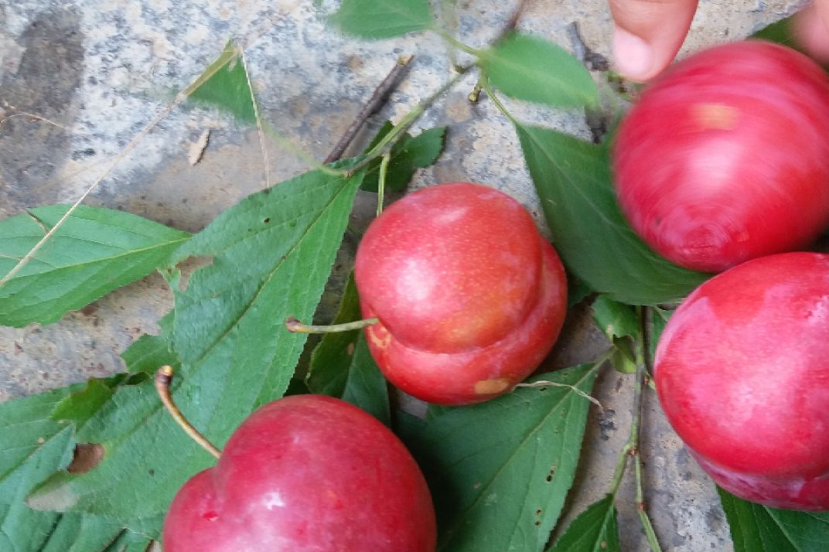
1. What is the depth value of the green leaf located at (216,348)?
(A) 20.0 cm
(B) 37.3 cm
A
